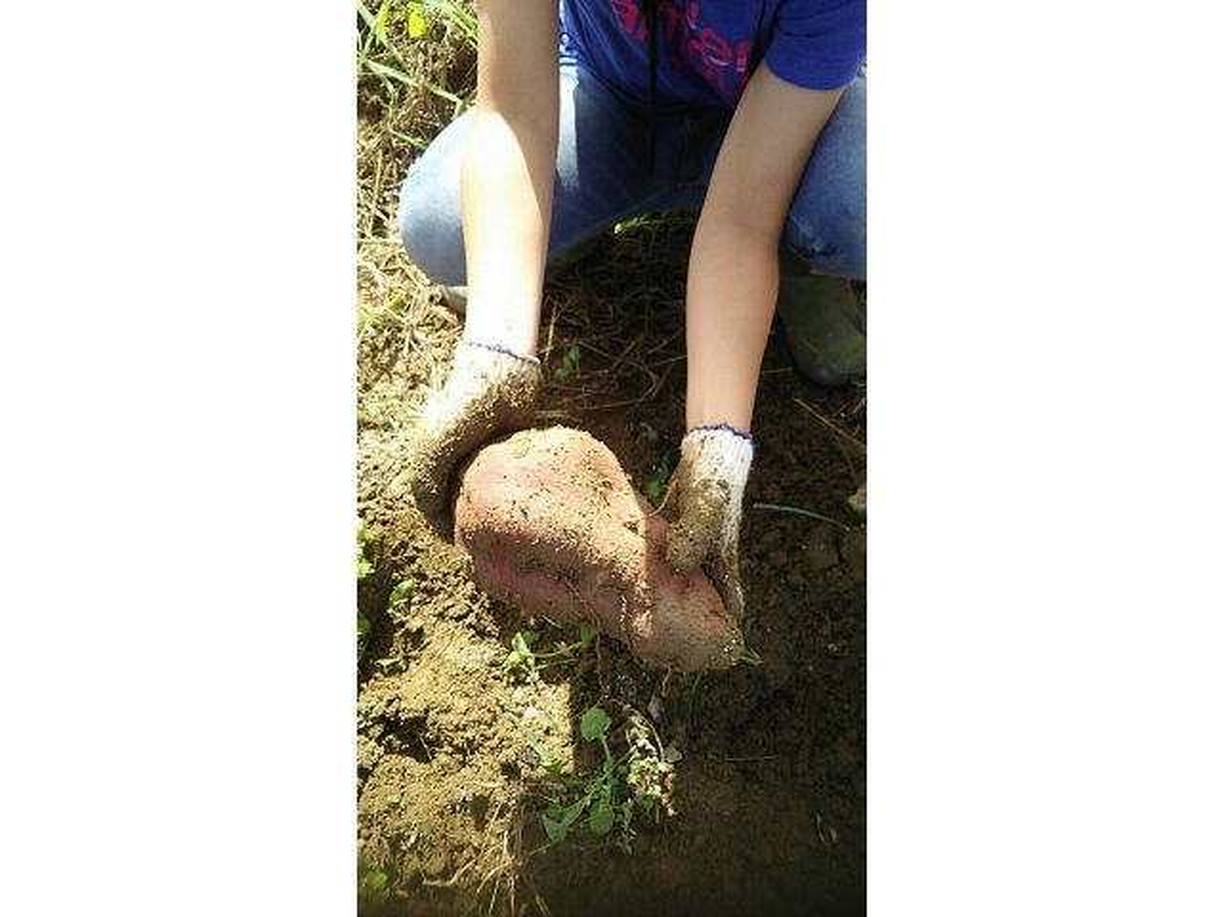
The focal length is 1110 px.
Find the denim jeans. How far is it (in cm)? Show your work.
Pixel: (629, 188)
Edge pixels: (403, 184), (862, 172)
Size in the image = sqrt((862 - 403)^2 + (184 - 172)^2) = 459 px
True size ≈ 51.9 cm
Distance from the camera = focal length * true size / size in the image = 1110 * 51.9 / 459 = 125.5 cm
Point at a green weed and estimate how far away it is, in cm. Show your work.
Pixel: (608, 782)
Edge pixels: (564, 839), (644, 721)
Size in the image = sqrt((644 - 564)^2 + (839 - 721)^2) = 143 px
True size ≈ 16.7 cm
Distance from the camera = focal length * true size / size in the image = 1110 * 16.7 / 143 = 129.6 cm
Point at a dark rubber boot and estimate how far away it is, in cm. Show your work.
Pixel: (823, 323)
Edge pixels: (789, 253), (846, 383)
Size in the image = sqrt((846 - 789)^2 + (383 - 253)^2) = 142 px
True size ≈ 17.5 cm
Distance from the camera = focal length * true size / size in the image = 1110 * 17.5 / 142 = 136.8 cm
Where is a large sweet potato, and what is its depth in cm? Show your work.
Pixel: (585, 551)
Edge pixels: (470, 463), (734, 661)
Size in the image = sqrt((734 - 470)^2 + (661 - 463)^2) = 330 px
True size ≈ 28.6 cm
Distance from the camera = focal length * true size / size in the image = 1110 * 28.6 / 330 = 96.2 cm
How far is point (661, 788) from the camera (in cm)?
128.7
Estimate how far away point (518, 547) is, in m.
0.957
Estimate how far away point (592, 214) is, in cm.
128.9
